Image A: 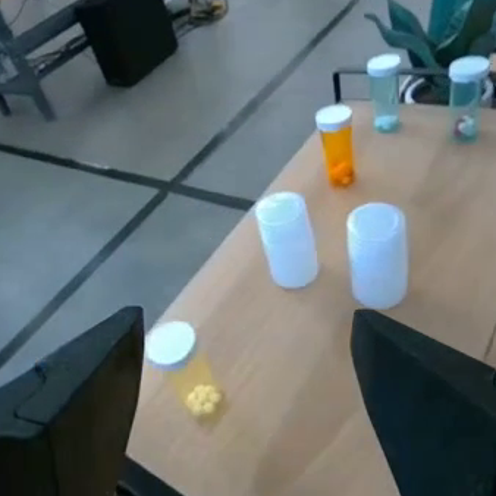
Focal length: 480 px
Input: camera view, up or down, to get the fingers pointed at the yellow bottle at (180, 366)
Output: down
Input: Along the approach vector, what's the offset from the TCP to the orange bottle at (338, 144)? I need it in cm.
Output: 27.8
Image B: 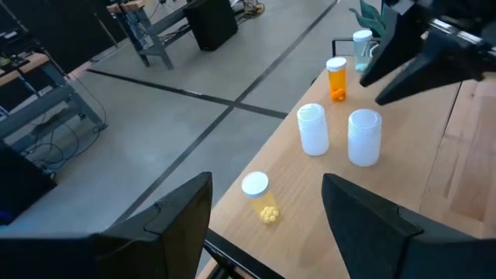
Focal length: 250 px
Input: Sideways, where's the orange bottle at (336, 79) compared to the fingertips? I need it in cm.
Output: 11.5 right
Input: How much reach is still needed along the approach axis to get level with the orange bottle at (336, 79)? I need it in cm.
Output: 27.5
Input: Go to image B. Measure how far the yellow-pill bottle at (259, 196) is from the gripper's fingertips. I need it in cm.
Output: 13.2
